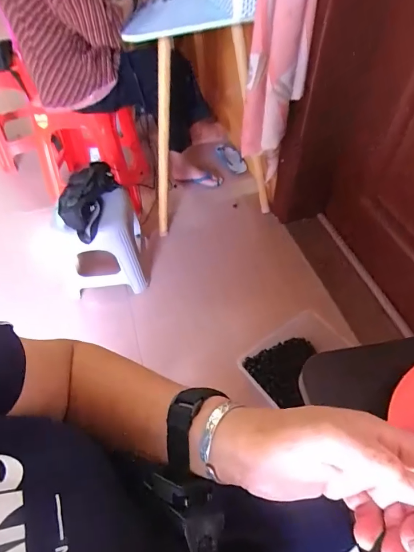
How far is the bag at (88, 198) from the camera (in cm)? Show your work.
Opposite edges: (104, 162), (72, 229)
Actual size ≈ 25.3 cm
Size in pixels = √((104 − 72)² + (229 − 162)²) = 74 px
Focal length ≈ 360 px
Depth = focal length × actual size / size in pixels = 360 × 25.3 / 74 = 123.1 cm
